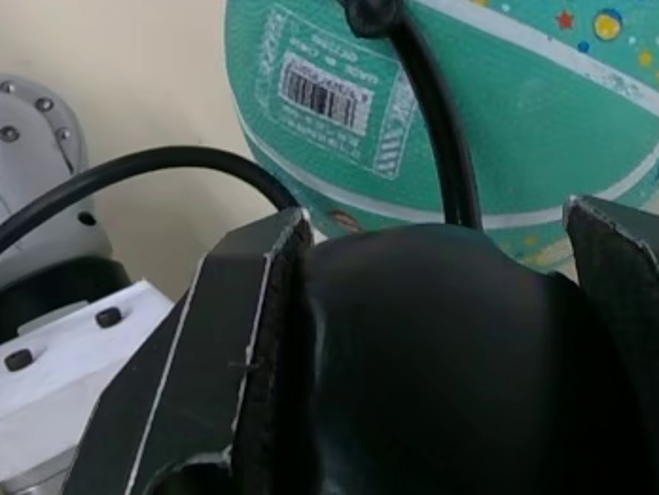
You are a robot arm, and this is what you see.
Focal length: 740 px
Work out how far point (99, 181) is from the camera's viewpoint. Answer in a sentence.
From where the picture was taken, point (99, 181) is about 0.197m away.
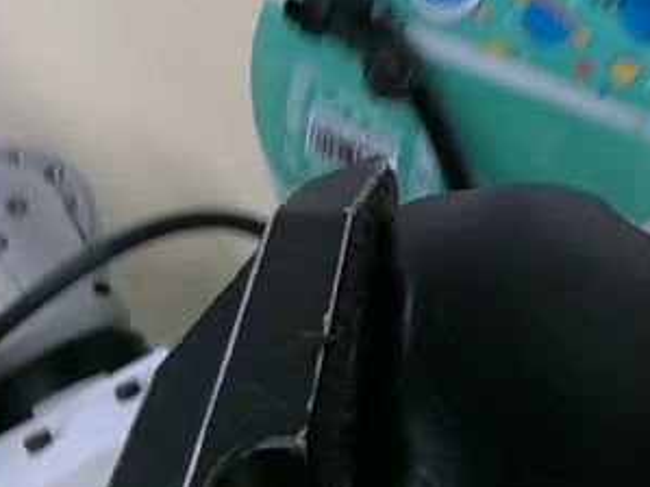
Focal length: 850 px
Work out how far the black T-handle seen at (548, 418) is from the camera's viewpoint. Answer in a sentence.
From where the picture was taken, the black T-handle seen at (548, 418) is about 0.067m away.
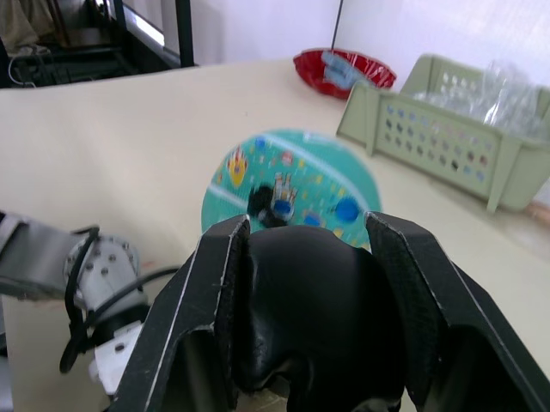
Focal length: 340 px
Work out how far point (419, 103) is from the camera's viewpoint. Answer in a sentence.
From where the picture was taken, point (419, 103) is about 0.492m away.
